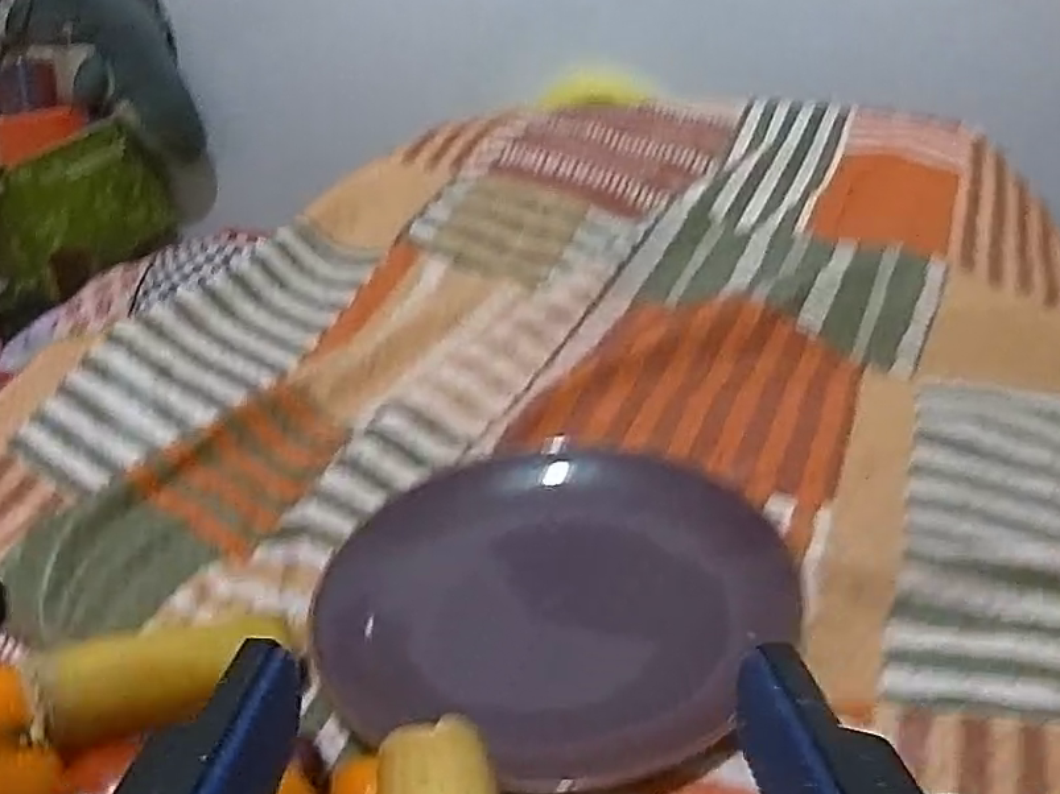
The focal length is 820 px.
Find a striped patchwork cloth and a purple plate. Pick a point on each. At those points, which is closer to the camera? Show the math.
Striped patchwork cloth: pixel (825, 306), depth ≈ 49.7 cm
Purple plate: pixel (584, 604), depth ≈ 32.2 cm
Comparison: 32.2 < 49.7
Answer: purple plate
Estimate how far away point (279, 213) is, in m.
1.691
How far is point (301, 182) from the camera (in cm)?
163.6
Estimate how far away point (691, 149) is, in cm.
67.6
